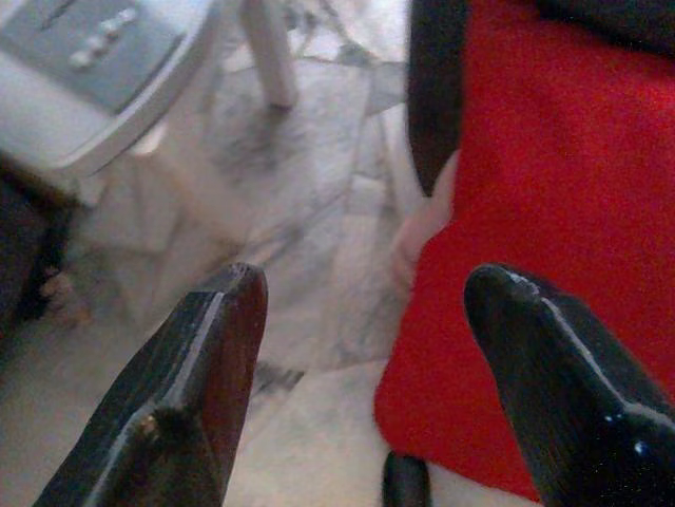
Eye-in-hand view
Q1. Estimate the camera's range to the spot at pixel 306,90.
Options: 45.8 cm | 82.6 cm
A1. 82.6 cm

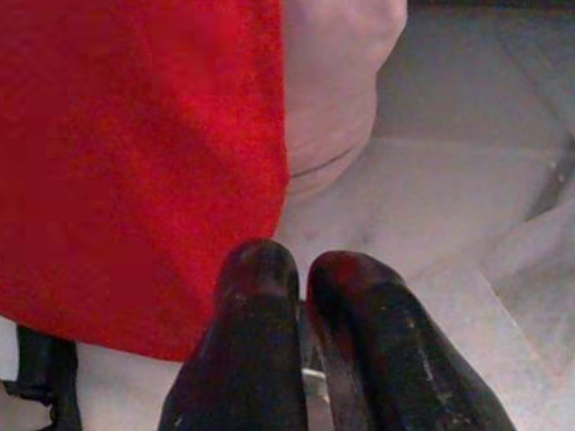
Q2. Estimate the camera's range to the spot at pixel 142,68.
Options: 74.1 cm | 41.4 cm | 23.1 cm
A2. 23.1 cm

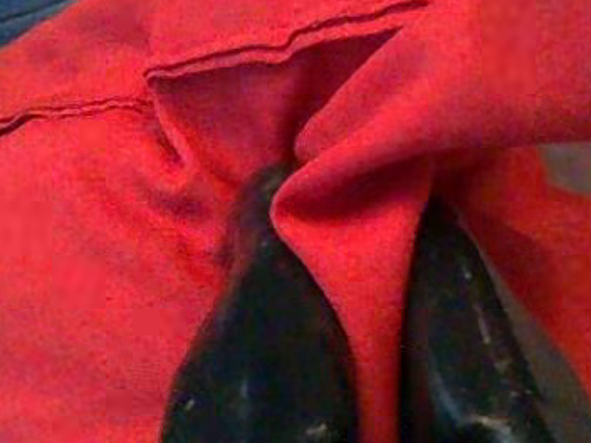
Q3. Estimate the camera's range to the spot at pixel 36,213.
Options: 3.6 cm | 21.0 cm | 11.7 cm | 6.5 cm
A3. 11.7 cm

